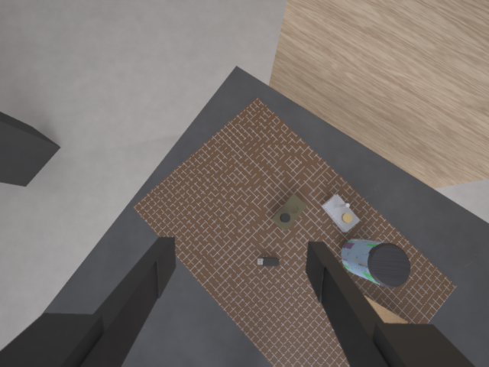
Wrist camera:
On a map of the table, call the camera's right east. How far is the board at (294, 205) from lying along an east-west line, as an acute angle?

about 49°

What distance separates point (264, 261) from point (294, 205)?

about 13.7 centimeters

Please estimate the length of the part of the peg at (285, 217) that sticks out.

about 1.4 centimeters

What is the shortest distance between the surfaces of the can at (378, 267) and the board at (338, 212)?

about 2.0 centimeters

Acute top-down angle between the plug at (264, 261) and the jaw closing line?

about 0°

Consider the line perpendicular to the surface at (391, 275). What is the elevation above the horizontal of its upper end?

about 90°

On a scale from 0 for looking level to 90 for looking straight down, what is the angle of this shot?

about 80°

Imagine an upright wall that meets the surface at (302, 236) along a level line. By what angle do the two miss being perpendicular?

about 0°

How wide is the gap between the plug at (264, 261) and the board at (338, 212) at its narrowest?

about 14.9 centimeters

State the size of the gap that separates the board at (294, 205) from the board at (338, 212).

about 3.7 centimeters

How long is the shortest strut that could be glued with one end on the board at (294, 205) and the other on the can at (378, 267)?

about 11.7 centimeters

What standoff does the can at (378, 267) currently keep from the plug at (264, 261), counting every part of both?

about 13.5 centimeters

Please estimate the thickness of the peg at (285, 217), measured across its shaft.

about 2.0 centimeters

